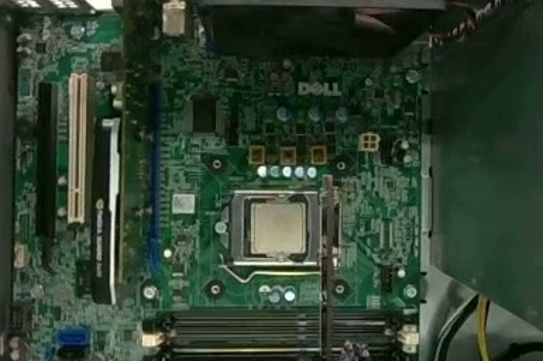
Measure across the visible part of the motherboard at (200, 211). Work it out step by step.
Physical size ≈ 24.3 cm
Endpoints: (16, 209), (420, 215)
Size in the image = √((420 − 16)² + (215 − 209)²) = 404 px
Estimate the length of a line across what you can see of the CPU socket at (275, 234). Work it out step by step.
Physical size ≈ 4.4 cm
Endpoints: (275, 191), (275, 265)
Size in the image = 265 − 191 = 74 px
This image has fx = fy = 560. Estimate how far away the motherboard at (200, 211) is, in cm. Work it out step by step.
Distance = focal length × physical size ÷ size in the image = 560 × 24.3 ÷ 404 = 33.7 cm
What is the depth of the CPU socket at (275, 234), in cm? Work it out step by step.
Distance = focal length × physical size ÷ size in the image = 560 × 4.4 ÷ 74 = 33.3 cm
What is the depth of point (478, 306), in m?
0.33
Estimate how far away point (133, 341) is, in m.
0.33
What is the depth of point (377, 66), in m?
0.34
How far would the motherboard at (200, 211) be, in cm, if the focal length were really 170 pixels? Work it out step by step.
Distance = focal length × physical size ÷ size in the image = 170 × 24.3 ÷ 404 = 10.2 cm
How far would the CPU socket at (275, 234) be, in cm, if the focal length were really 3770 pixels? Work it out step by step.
Distance = focal length × physical size ÷ size in the image = 3770 × 4.4 ÷ 74 = 224.2 cm
